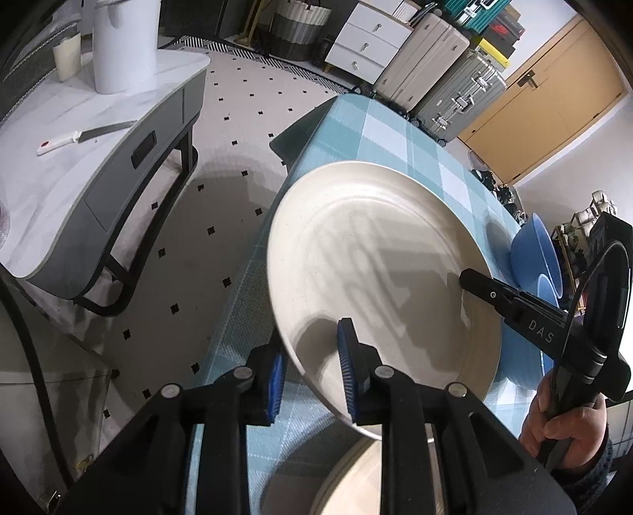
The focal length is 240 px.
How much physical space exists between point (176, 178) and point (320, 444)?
72.8 centimetres

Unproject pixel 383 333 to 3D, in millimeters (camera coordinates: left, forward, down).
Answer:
(-44, 147, 44)

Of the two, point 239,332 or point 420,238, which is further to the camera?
point 420,238

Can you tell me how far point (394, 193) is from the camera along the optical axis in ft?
0.611

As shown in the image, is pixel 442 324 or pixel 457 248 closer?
pixel 442 324

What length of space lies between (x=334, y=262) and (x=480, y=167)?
7.285 ft

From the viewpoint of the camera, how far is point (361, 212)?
17.4cm

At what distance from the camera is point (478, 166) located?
1.611 meters

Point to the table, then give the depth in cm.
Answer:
(396, 131), 32.7 cm

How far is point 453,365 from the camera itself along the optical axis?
0.149 m

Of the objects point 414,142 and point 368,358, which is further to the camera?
point 414,142

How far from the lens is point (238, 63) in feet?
3.075

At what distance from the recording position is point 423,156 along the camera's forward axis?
0.332 meters

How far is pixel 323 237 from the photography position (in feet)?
0.503

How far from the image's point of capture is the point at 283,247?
13.0 centimetres

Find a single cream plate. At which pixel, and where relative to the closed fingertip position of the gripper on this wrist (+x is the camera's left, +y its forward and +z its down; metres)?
[379,269], offset (-0.046, 0.035, -0.031)

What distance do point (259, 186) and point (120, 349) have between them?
60.4 centimetres

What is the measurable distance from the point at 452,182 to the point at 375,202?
260mm

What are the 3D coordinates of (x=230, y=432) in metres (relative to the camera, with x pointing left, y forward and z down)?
(0.022, 0.049, 0.043)
